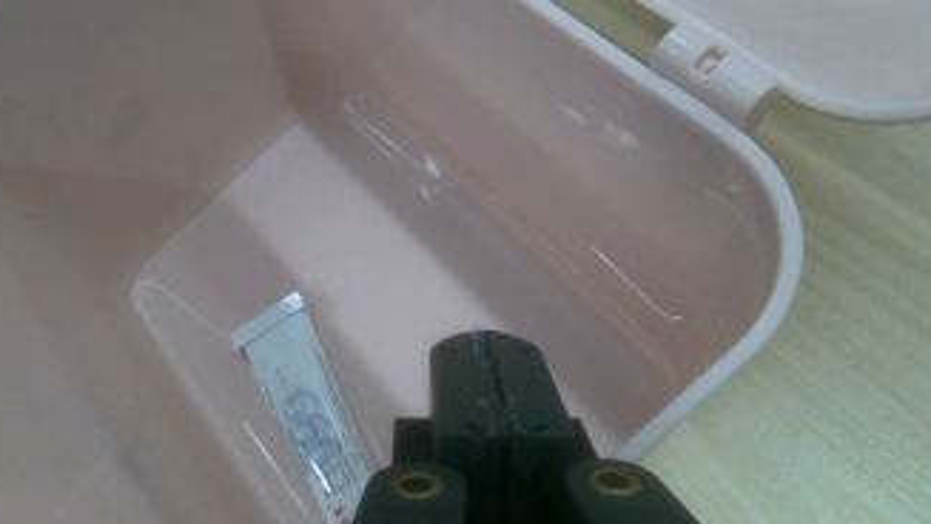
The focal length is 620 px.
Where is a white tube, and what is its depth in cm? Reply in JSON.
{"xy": [274, 340], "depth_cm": 25.8}
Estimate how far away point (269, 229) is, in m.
0.275
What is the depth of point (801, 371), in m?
0.203
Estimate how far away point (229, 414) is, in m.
0.257
